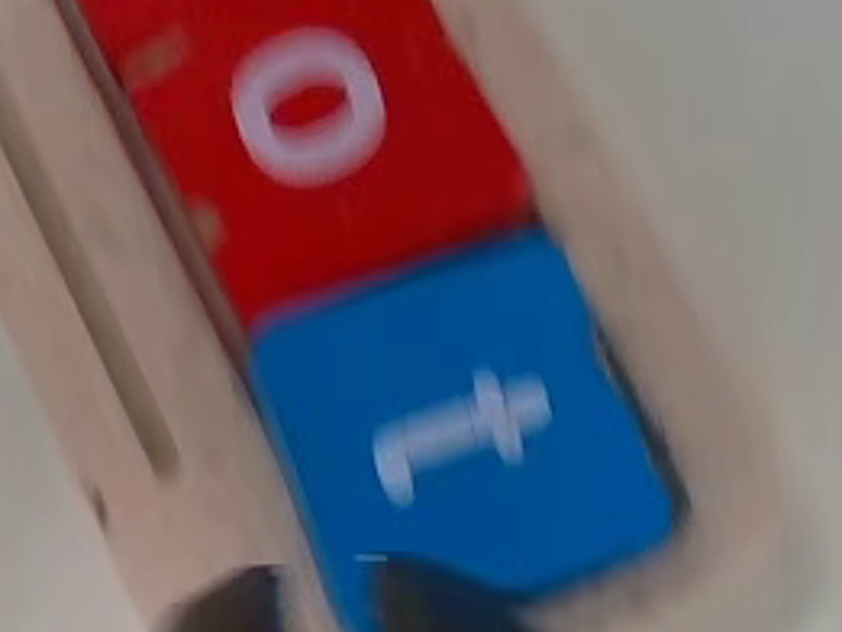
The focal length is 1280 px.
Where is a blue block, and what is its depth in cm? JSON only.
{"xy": [453, 427], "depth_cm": 11.1}
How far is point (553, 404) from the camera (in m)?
0.112
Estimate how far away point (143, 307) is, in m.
0.124
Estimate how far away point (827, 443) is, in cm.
12.2
